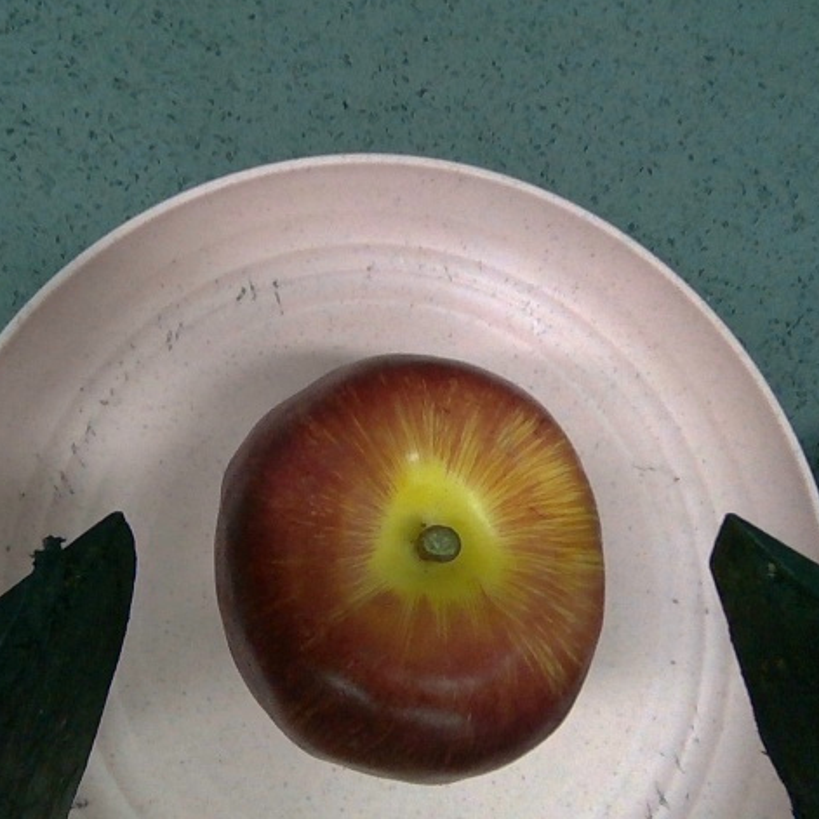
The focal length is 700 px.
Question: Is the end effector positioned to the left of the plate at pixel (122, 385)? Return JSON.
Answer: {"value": false}

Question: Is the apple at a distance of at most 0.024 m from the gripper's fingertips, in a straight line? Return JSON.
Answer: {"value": true}

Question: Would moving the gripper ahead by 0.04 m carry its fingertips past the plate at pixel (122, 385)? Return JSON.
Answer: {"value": false}

